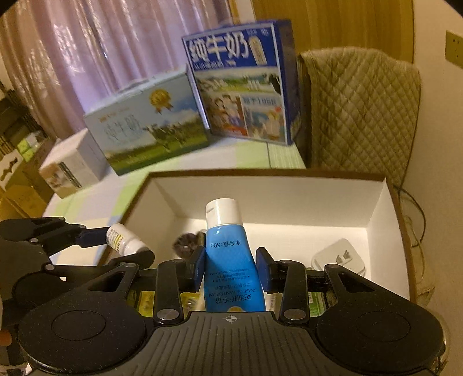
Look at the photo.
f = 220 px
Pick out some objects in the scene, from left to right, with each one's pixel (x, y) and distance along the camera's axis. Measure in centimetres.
1. small white box: [77, 162], 49.4 cm
2. blue milk carton box: [158, 118], 45.7 cm
3. blue milk carton box: [245, 75], 39.3 cm
4. white cardboard box: [295, 215], 31.6 cm
5. white power adapter: [342, 252], 25.5 cm
6. beige quilted chair: [361, 105], 47.3 cm

